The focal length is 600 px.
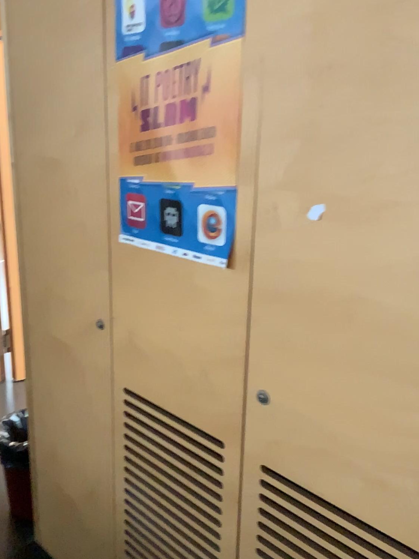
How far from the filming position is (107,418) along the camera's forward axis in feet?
5.90

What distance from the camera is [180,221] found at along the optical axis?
1.41 m

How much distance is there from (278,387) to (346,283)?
294 millimetres

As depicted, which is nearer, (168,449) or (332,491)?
(332,491)

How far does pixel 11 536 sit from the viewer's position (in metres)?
2.34

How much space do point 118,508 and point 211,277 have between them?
92cm

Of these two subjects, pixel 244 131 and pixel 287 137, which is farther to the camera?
pixel 244 131

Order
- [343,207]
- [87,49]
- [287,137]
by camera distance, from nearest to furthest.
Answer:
[343,207], [287,137], [87,49]

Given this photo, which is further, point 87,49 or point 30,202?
point 30,202

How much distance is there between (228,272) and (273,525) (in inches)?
23.0

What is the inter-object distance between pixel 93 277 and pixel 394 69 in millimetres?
1031

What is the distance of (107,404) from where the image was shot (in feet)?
5.86

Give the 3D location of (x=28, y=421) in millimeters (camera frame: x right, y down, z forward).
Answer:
(-682, 534, 2227)

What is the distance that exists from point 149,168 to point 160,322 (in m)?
0.39

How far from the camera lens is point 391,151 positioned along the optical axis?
0.99m

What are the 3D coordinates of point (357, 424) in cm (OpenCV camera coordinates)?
(28, 27, 112)

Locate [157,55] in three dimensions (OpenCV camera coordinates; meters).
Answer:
(-0.12, -0.51, 1.37)

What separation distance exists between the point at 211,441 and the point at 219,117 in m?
0.76

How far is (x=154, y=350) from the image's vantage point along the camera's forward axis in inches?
61.7

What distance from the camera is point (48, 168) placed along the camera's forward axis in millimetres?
1830

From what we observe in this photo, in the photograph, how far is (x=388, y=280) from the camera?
1027mm

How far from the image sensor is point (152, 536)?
5.69ft

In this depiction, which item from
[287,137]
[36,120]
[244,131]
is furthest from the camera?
[36,120]
